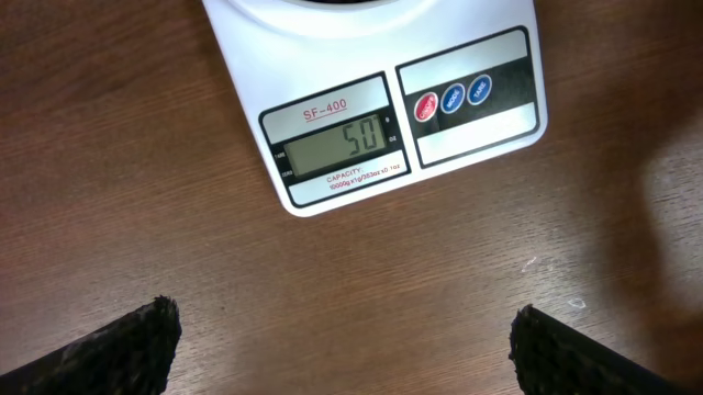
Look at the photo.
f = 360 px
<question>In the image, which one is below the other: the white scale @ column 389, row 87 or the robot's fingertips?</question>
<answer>The robot's fingertips.</answer>
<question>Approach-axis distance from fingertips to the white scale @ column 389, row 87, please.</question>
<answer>11.6 cm.</answer>
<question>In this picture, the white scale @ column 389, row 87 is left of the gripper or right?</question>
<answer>Right.</answer>
